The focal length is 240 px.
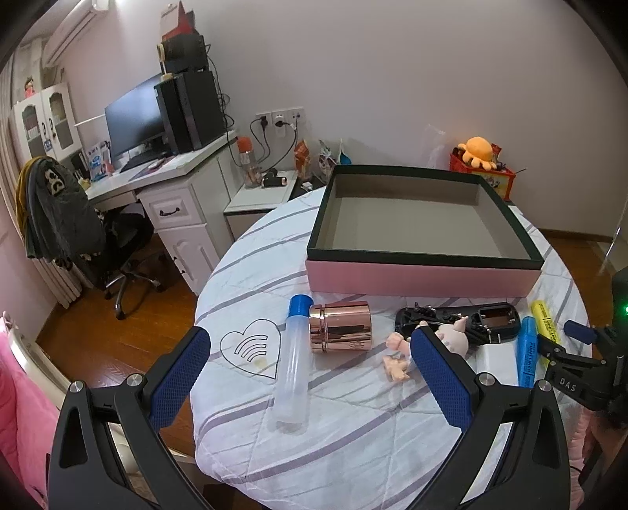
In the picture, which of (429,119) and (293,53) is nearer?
(293,53)

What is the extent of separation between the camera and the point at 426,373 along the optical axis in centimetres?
8.6

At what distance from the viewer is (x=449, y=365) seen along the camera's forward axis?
71mm

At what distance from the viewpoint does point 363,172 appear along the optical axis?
1.303ft

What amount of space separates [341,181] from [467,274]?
0.272 metres

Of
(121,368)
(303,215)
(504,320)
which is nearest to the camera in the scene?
(504,320)

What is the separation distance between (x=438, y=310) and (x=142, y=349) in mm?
1379

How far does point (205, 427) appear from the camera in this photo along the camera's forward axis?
0.164m

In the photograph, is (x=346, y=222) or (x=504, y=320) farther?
(x=346, y=222)

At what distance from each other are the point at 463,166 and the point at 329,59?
0.813 m

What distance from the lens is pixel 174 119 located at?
0.794m

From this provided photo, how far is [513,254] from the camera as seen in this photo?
0.242 m

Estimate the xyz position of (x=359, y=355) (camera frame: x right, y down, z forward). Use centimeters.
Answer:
(4.7, 8.9, 20.6)

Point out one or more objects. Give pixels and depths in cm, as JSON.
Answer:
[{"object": "black remote shell", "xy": [484, 312], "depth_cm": 20.1}, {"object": "rose-gold jar", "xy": [340, 327], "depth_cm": 19.3}, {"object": "office chair", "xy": [131, 230], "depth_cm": 111.9}, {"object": "white striped cloth", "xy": [314, 432], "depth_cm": 15.5}, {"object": "blue cap", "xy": [300, 305], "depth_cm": 23.4}]

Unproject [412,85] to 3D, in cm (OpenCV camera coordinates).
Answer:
(50.4, -83.6, 86.5)

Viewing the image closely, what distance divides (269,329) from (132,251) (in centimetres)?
135.0

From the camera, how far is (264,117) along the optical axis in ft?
3.539

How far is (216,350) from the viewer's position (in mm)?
223
